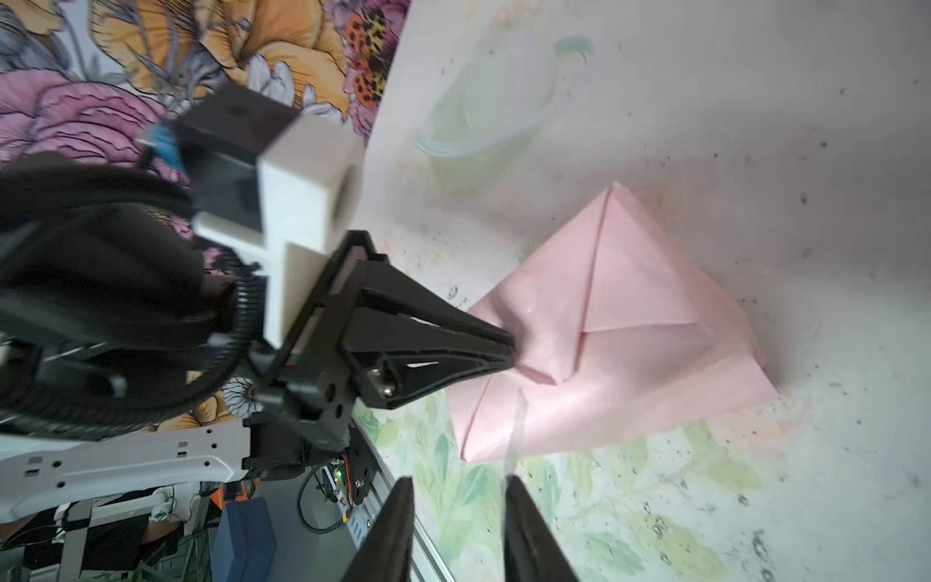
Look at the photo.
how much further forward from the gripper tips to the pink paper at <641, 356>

4.3 centimetres.

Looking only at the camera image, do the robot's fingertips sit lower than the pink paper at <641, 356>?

Yes.

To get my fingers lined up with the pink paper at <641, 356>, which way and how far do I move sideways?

Right 7.4 centimetres.

